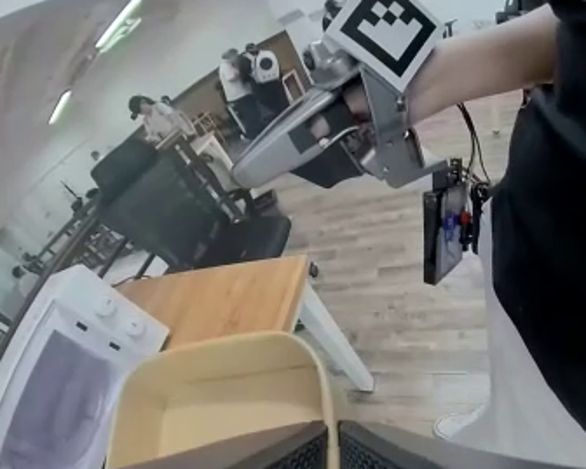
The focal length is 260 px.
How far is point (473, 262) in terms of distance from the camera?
1123mm

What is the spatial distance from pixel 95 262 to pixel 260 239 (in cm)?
415.1

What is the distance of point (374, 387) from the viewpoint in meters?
0.928

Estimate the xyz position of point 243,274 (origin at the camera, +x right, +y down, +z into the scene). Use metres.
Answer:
(-0.114, 0.089, 0.598)

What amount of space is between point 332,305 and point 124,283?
98.5 cm

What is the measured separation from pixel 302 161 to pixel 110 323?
49.1 cm

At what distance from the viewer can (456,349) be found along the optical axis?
87.2cm

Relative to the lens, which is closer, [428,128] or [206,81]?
[428,128]

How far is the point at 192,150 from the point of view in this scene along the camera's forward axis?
1.885m

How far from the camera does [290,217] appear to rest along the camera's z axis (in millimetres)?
2246

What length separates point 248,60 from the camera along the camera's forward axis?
13.175 feet

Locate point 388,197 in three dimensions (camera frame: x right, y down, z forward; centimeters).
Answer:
(66.3, -27.6, 181.3)

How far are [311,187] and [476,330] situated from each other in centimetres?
185.1

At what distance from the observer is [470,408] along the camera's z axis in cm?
68.4

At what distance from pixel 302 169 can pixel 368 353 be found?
1047mm

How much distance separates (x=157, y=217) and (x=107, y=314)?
3.050ft

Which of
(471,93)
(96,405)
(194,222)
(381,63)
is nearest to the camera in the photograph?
(381,63)

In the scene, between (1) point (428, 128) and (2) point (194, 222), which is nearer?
(2) point (194, 222)

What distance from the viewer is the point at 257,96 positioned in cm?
437.3

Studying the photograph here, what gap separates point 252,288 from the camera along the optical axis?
54.7 centimetres

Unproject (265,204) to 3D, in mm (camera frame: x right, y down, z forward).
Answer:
(-199, -219, 1983)

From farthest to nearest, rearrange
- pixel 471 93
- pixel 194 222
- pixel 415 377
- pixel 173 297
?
pixel 194 222 → pixel 415 377 → pixel 173 297 → pixel 471 93

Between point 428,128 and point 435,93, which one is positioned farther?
point 428,128
